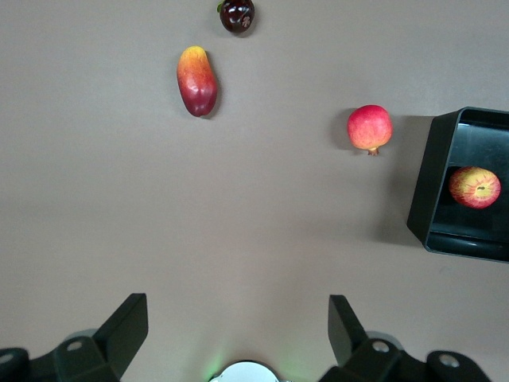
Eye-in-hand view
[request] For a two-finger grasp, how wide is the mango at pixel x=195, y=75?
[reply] About 6.5 centimetres.
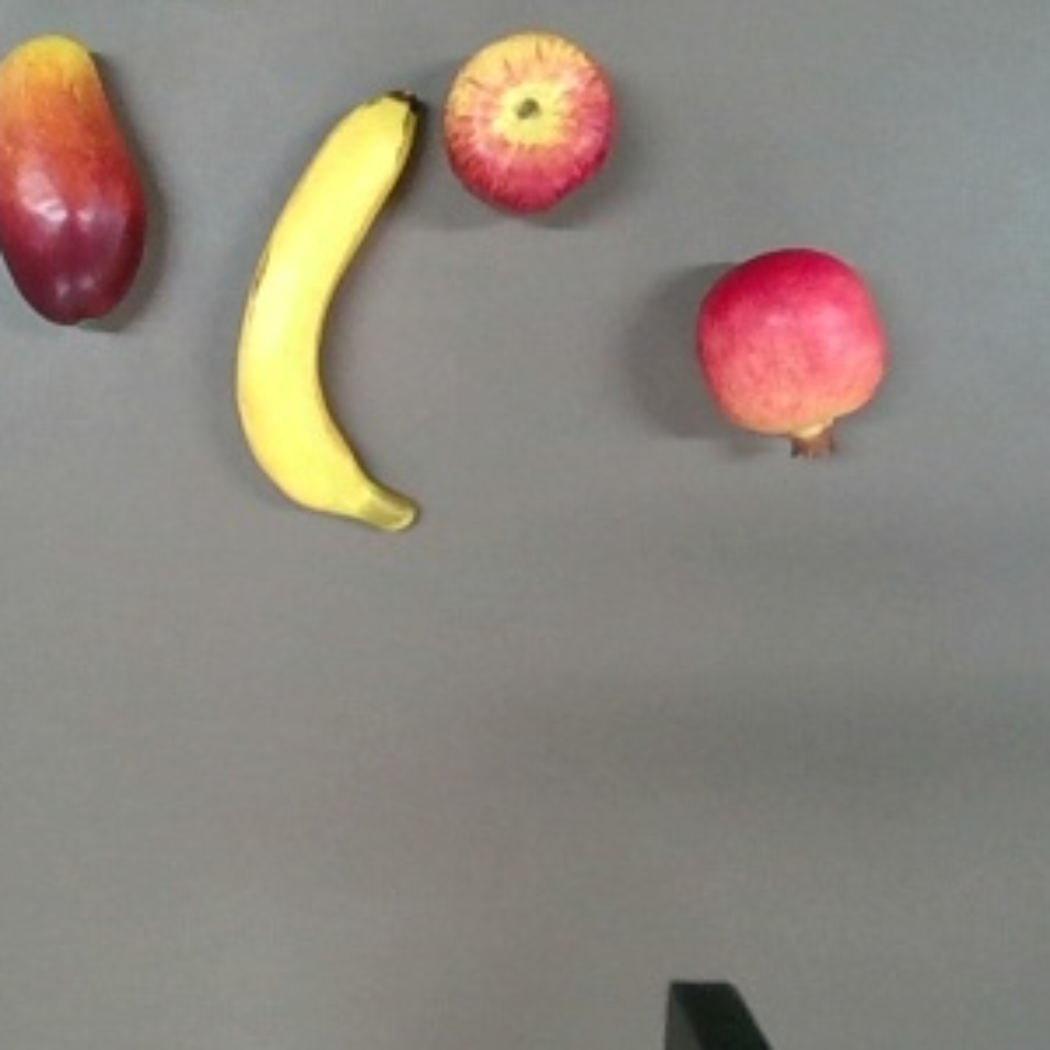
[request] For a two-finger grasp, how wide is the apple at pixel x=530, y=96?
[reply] About 7.0 centimetres.
